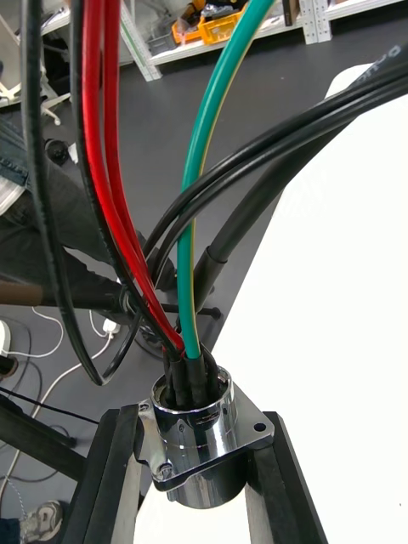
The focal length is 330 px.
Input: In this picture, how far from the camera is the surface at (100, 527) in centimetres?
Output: Somewhere near 6.5 cm.
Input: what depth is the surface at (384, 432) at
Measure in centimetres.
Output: Around 36.3 cm.
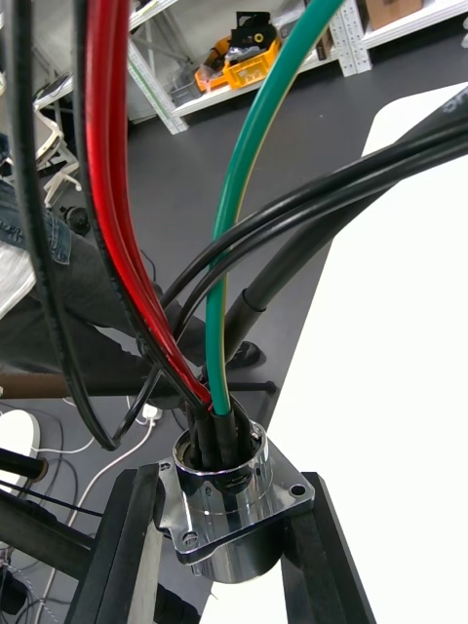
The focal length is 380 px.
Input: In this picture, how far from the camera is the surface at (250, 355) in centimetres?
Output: Somewhere near 150.5 cm.
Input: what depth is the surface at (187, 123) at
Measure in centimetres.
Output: Around 327.1 cm.
